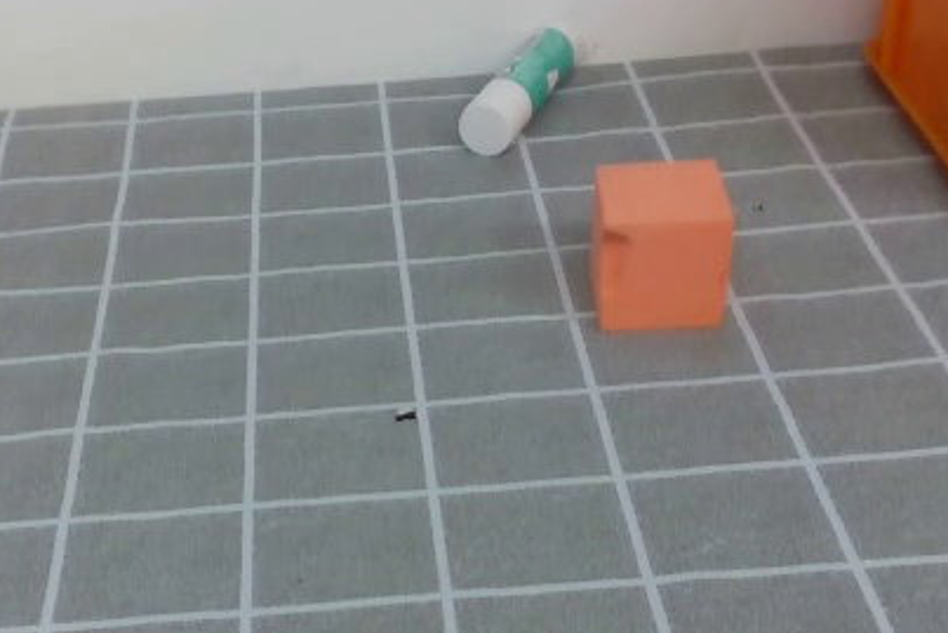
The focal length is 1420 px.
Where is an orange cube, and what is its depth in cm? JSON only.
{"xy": [662, 241], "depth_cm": 41.4}
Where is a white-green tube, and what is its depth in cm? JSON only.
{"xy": [499, 111], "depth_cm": 52.9}
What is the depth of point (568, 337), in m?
0.435
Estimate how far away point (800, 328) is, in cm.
43.0
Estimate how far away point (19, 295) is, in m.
0.481
